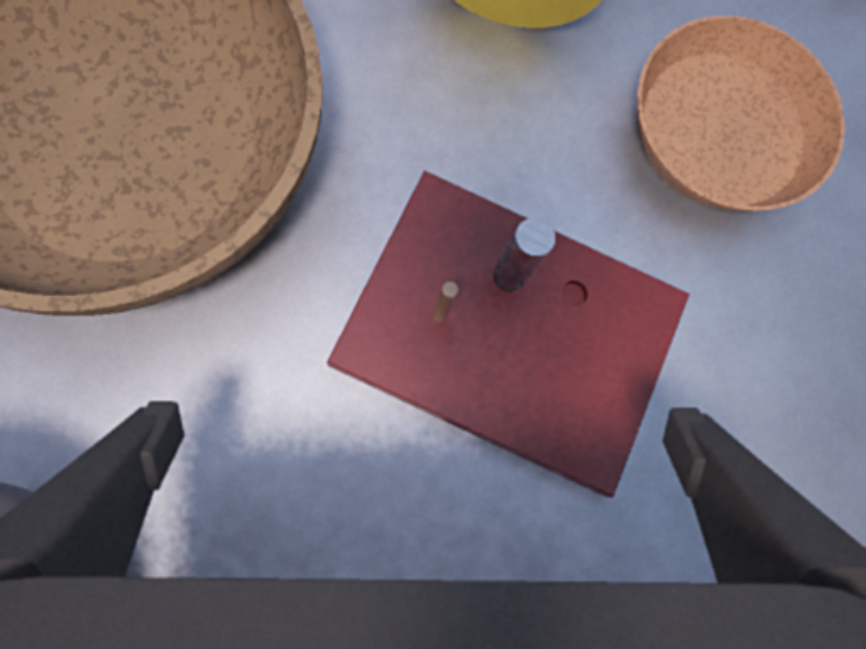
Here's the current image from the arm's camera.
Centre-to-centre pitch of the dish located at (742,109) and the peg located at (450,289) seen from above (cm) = 13 centimeters
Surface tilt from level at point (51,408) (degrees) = 0 deg
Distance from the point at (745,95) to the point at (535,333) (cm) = 12 centimeters
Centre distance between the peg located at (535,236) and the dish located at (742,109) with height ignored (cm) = 10 centimeters
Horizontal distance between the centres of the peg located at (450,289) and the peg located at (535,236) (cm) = 3 centimeters
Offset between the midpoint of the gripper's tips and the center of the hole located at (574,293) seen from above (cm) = 7 centimeters
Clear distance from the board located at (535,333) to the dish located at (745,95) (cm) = 3 centimeters
